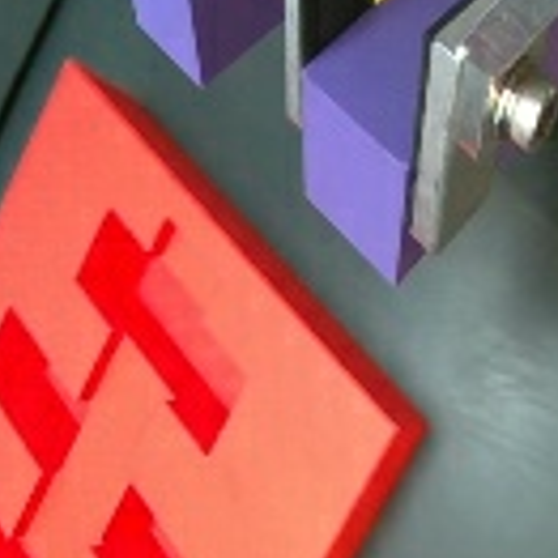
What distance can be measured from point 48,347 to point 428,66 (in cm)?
27.7

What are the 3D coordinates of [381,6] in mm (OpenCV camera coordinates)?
(25, -50, 160)

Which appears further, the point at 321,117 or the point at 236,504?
the point at 236,504

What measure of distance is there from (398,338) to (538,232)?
7.6 centimetres

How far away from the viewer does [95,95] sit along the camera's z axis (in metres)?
0.35

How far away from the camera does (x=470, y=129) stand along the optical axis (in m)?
0.12

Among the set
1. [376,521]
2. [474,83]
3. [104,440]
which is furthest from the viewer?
[104,440]

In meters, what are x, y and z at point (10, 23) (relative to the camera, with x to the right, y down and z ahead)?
(-0.171, -0.123, 0.442)

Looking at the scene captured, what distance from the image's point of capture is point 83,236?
1.144 feet

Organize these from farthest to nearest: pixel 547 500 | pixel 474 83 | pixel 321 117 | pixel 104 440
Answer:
pixel 104 440 > pixel 547 500 > pixel 321 117 > pixel 474 83

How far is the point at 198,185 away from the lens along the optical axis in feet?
1.13

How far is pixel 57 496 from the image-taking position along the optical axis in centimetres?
35.5

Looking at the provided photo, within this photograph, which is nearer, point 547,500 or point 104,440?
point 547,500

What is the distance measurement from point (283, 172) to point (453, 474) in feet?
0.48

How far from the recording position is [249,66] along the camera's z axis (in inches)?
14.86

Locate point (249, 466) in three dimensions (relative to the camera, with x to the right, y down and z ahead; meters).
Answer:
(-0.012, 0.061, 0.294)

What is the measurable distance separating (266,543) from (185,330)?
4.58 inches

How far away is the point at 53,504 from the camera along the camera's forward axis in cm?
35.6

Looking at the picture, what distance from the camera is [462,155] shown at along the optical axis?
128 millimetres

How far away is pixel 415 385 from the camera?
317 millimetres

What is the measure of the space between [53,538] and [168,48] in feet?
0.76

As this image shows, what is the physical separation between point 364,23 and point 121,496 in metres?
0.24

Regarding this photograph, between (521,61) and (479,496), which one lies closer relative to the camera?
(521,61)
